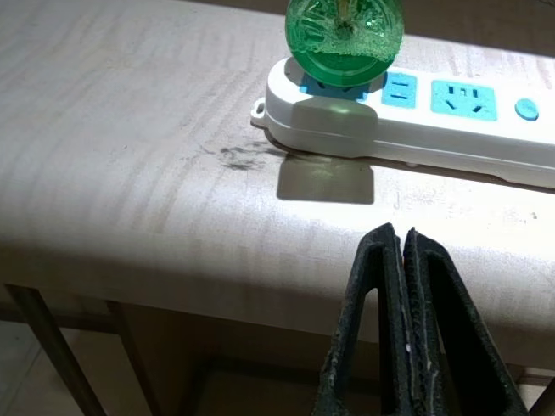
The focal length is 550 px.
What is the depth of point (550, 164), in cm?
28.0
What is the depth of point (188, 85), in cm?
32.1
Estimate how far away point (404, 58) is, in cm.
37.5
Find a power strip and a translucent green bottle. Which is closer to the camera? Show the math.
Power strip: at (421, 119), depth ≈ 26.9 cm
Translucent green bottle: at (345, 17), depth ≈ 19.6 cm
Depths: 19.6 < 26.9
Answer: translucent green bottle
